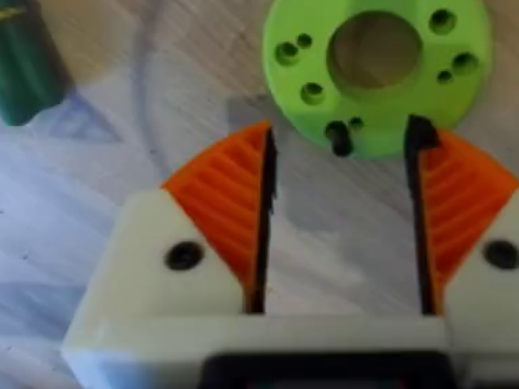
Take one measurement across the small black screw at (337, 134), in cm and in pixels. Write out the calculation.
Real span ≈ 1.5 cm
Edges: (332, 123), (347, 155)
Span in pixels = √((347 − 332)² + (155 − 123)²) = 35 px
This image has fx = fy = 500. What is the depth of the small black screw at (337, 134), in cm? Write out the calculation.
Distance = focal length × real span / span in pixels = 500 × 1.5 / 35 = 21.4 cm
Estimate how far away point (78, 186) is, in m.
0.254
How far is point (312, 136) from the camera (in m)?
0.215
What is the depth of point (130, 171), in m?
0.249
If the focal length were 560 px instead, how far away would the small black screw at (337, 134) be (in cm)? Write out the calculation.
Distance = focal length × real span / span in pixels = 560 × 1.5 / 35 = 24.0 cm
